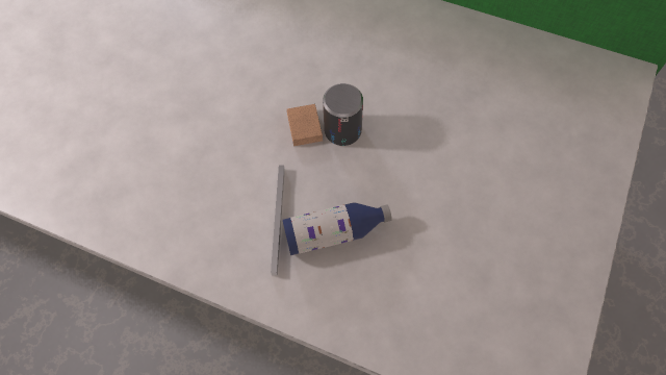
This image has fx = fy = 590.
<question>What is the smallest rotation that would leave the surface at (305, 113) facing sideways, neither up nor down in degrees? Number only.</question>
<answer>90</answer>
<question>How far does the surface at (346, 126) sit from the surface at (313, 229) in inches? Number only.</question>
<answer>8.2</answer>
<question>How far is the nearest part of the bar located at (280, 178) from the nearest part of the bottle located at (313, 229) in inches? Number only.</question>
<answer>0.3</answer>
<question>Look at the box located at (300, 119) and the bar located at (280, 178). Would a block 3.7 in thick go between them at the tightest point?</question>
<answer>No.</answer>
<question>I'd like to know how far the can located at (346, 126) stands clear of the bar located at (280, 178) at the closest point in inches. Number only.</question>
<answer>4.1</answer>
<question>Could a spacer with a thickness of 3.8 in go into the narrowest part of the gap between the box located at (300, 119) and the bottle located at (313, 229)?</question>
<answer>Yes.</answer>
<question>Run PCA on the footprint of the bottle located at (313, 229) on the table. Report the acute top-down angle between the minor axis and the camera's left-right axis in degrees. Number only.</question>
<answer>78</answer>
